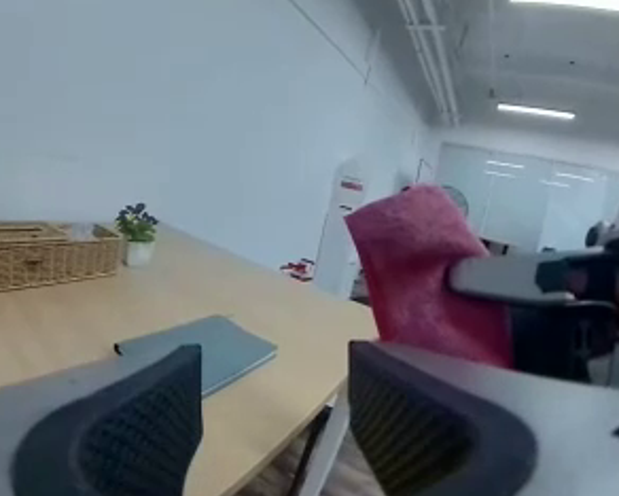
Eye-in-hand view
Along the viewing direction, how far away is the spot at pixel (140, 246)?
I'd estimate 74.4 centimeters.
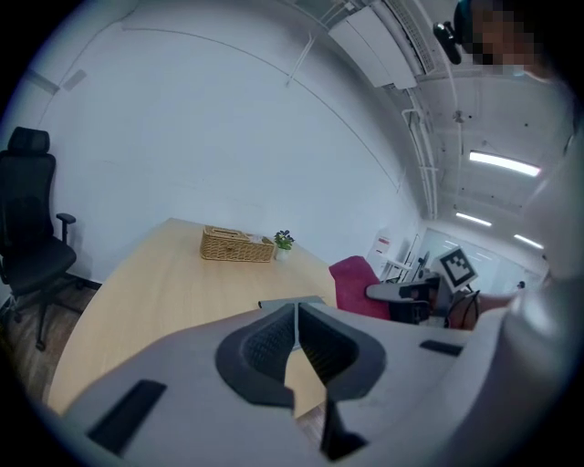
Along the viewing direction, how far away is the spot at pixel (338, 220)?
I'd estimate 161.6 centimeters.
